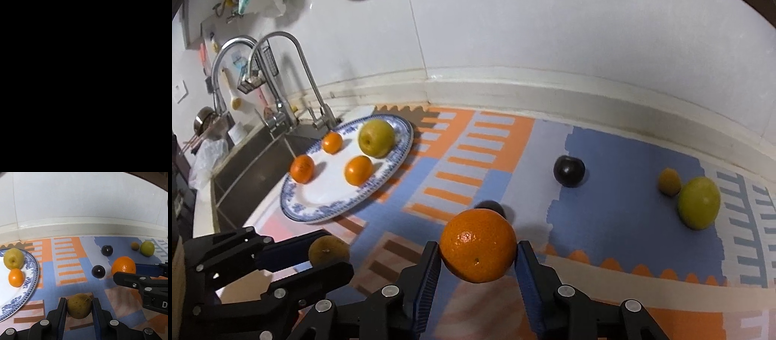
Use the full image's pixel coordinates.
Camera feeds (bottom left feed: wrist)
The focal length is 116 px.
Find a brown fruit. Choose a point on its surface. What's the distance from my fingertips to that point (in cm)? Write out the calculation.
Where the fingertips would meet: pixel (78, 301), depth ~ 13.1 cm
Brown fruit: pixel (79, 308), depth ~ 10.4 cm
Ahead = object depth - fingertip depth = 10.4 - 13.1 = -2.7 cm
Right of the fingertips ~ 0.1 cm
Down from the fingertips ~ 0.0 cm
Total distance = sqrt(ahead**2 + right**2 + down**2) = sqrt((-2.7)**2 + 0.1**2 + 0.0**2) = 2.7 cm
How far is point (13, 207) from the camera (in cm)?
27.1
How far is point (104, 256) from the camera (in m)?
0.299
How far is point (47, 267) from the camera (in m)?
0.252
